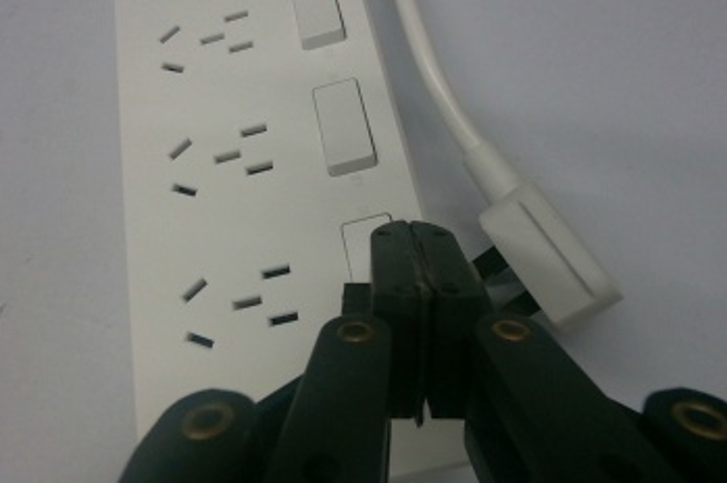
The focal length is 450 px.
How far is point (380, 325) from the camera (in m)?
0.071
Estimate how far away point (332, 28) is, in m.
0.139
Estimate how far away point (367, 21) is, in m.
0.140
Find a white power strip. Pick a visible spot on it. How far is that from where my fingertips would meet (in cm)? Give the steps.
Where the fingertips would meet: at (403, 267), depth: about 11.2 cm
White power strip: at (269, 175), depth: about 12.9 cm
Forward = object depth - fingertip depth = 12.9 - 11.2 = 1.7 cm
Right of the fingertips: about -3.7 cm
Down from the fingertips: about -2.5 cm
Distance = sqrt(forward^2 + right^2 + down^2) = sqrt(1.7^2 + (-3.7)^2 + (-2.5)^2) = 4.8 cm
